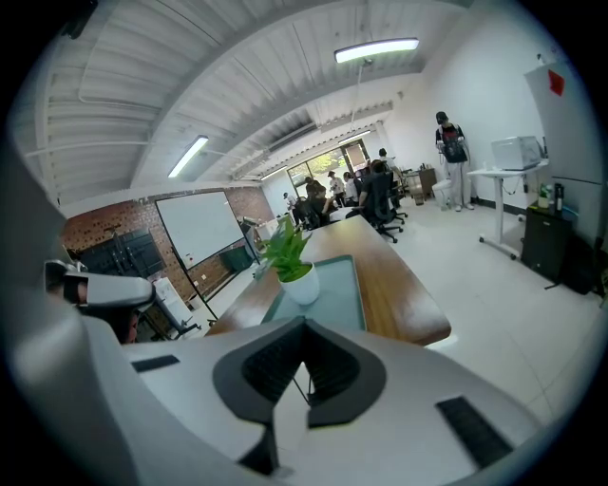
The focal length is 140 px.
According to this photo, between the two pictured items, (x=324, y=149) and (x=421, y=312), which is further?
(x=324, y=149)

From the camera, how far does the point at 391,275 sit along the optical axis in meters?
0.331

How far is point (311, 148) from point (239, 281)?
4.896 meters

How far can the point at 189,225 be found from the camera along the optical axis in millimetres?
1550

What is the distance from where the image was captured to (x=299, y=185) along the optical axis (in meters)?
5.129

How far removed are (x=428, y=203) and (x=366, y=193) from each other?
2.210 meters

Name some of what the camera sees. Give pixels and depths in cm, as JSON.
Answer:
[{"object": "tray", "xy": [345, 285], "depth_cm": 38.0}, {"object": "flower", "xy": [294, 267], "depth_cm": 35.4}]

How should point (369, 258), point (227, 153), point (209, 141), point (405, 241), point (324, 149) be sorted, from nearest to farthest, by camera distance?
point (369, 258)
point (405, 241)
point (209, 141)
point (227, 153)
point (324, 149)

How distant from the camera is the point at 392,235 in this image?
206.4 centimetres

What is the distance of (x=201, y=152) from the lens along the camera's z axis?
80.48 inches

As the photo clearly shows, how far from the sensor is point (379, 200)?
1.894m

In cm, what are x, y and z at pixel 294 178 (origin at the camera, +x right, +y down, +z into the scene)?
(-32.9, -232.8, 503.9)

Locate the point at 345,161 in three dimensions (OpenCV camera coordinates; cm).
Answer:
(148.2, -287.0, 464.8)

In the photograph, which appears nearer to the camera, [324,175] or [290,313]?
[290,313]

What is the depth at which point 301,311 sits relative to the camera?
13.77 inches

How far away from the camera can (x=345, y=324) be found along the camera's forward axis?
0.266m

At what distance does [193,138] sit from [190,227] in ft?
6.162

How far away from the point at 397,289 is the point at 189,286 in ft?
11.782
